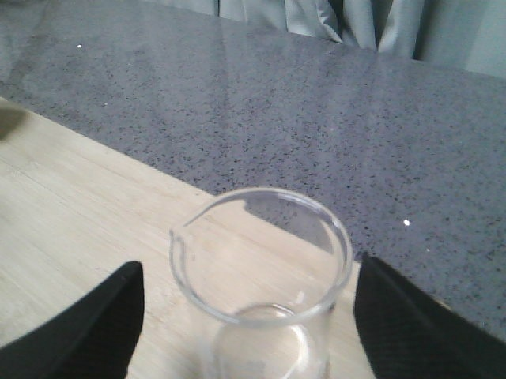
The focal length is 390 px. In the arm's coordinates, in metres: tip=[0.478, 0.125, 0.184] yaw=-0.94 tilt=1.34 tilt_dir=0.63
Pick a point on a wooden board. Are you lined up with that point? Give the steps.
Wooden board: at (84, 209)
Spot straight below the gripper: (260, 364)
Error right in the image ≈ -0.091 m
Error up in the image ≈ 0.087 m
Image right, in the arm's axes = (cos(yaw), sin(yaw)) = (cos(-0.94), sin(-0.94)) = (0.590, -0.808)
Image up, in the arm's axes = (-sin(yaw), cos(yaw)) = (0.808, 0.590)
Move = error right · image right + error up · image up = -0.091 · (0.590, -0.808) + 0.087 · (0.808, 0.590) = (0.017, 0.125) m
Target = tip + move = (0.478, 0.125) + (0.017, 0.125) = (0.495, 0.250) m
Length of the move = √(0.017² + 0.125²) = 0.126 m
Lined up (within 0.02 m)? 0.126 ≥ 0.02, so no
